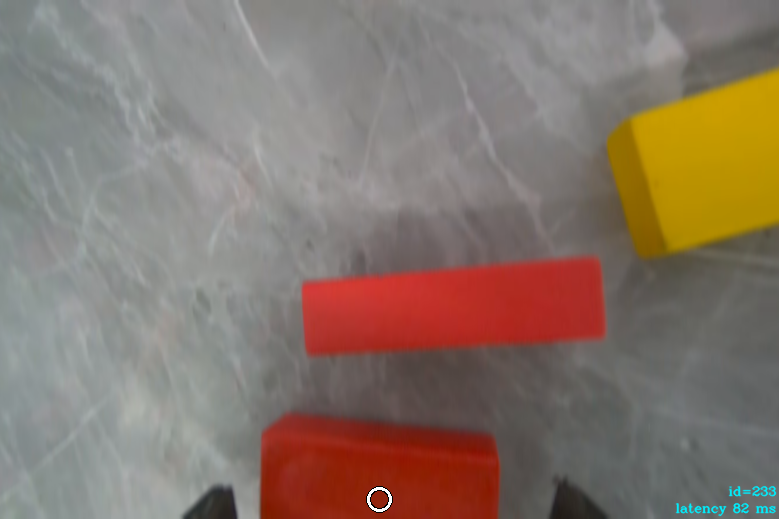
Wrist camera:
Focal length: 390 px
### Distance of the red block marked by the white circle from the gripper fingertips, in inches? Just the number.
0.1

